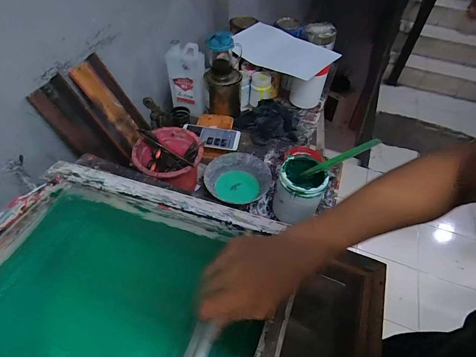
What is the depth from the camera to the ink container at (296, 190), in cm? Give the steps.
Edge pixels: (297, 156), (297, 222)
Real size parallel to the image plane ~ 14.8 cm
Apparent size = 222 - 156 = 66 px
Focal length ~ 290 px
Distance = focal length * real size / apparent size = 290 * 14.8 / 66 = 65.0 cm
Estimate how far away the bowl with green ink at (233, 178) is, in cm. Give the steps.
Edge pixels: (203, 178), (272, 178)
Real size parallel to the image plane ~ 17.0 cm
Apparent size = 272 - 203 = 69 px
Distance = focal length * real size / apparent size = 290 * 17.0 / 69 = 71.4 cm
